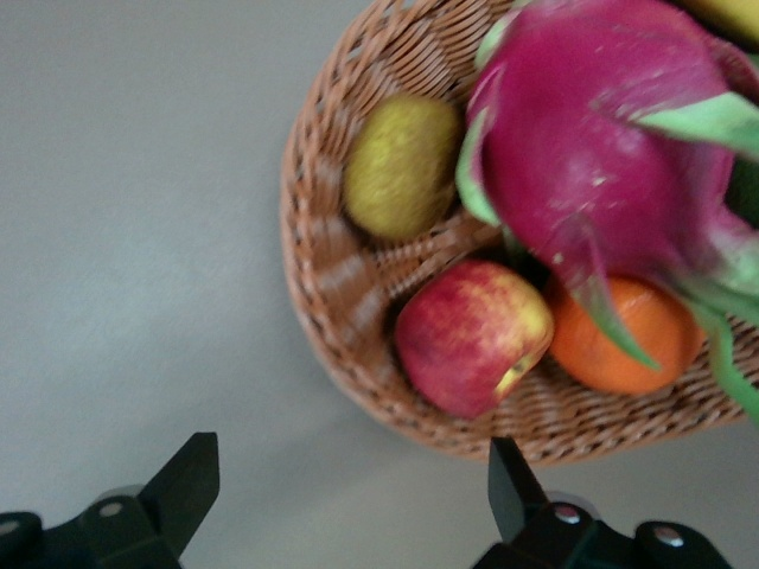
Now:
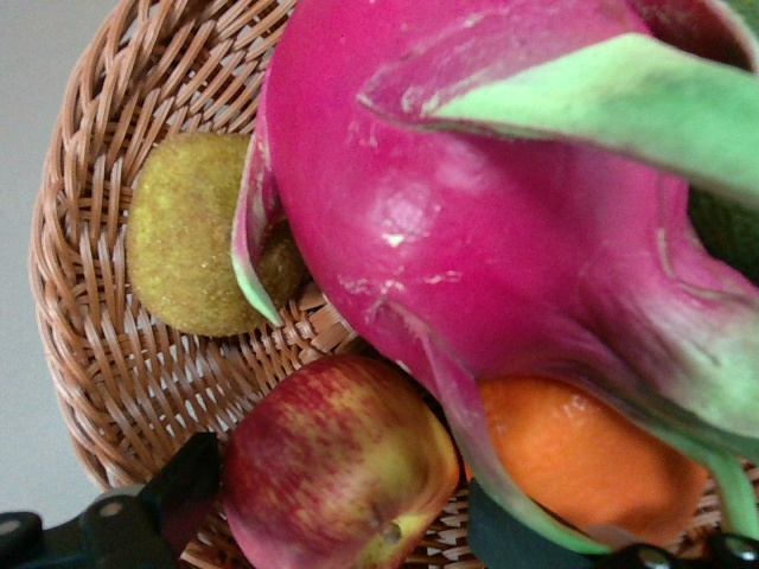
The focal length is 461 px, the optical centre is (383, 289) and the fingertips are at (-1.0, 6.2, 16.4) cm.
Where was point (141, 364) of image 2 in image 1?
[332, 253]
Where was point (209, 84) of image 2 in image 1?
[406, 65]
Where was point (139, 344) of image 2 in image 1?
[334, 239]
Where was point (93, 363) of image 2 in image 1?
[314, 245]
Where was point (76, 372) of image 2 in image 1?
[309, 250]
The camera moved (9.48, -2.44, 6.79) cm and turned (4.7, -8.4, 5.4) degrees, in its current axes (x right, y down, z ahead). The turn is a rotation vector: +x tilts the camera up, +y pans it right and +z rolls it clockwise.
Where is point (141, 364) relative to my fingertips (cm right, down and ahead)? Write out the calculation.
In image 1: (332, 253)
Lens distortion: small
With the camera's turn undone = (332, 253) rotated by (-4.7, 8.4, -5.4) degrees = (398, 293)
Shift in x = 398 - 141 = 257 px
Pixels from centre = 398 - 383 = 15 px
Depth = (focal length · move right - pixels from centre · move ahead) / shift = (461 · 9.48 - 15 · 6.79) / 257 = (4370.28 - 101.85) / 257 = 4268.43 / 257 = 16.6 cm
Right of the camera = (x - centre x) · depth / focal length = (141 - 383) · 16.6 / 461 = -8.7 cm
Down from the camera = (y - centre y) · depth / focal length = (364 - 289) · 16.6 / 461 = 2.7 cm
From the fingertips = (right, down, depth) - fingertips = (-8.7, 2.7, 16.6) - (-1.0, 6.2, 16.4) = (-7.7, -3.5, 0.2) cm
Would the fingertips close on that exact spot? no
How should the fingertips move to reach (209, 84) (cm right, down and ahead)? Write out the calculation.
In image 1: (406, 65)
Lens distortion: small
With the camera's turn undone = (406, 65) rotated by (-4.7, 8.4, -5.4) degrees = (453, 103)
Shift in x = 453 - 209 = 244 px
Pixels from centre = 453 - 383 = 70 px
Depth = (focal length · move right - pixels from centre · move ahead) / shift = (461 · 9.48 - 70 · 6.79) / 244 = (4370.28 - 475.3) / 244 = 3894.98 / 244 = 16.0 cm
Right of the camera = (x - centre x) · depth / focal length = (209 - 383) · 16.0 / 461 = -6.0 cm
Down from the camera = (y - centre y) · depth / focal length = (84 - 289) · 16.0 / 461 = -7.1 cm
From the fingertips = (right, down, depth) - fingertips = (-6.0, -7.1, 16.0) - (-1.0, 6.2, 16.4) = (-5.0, -13.3, -0.4) cm
Would the fingertips close on that exact spot? no
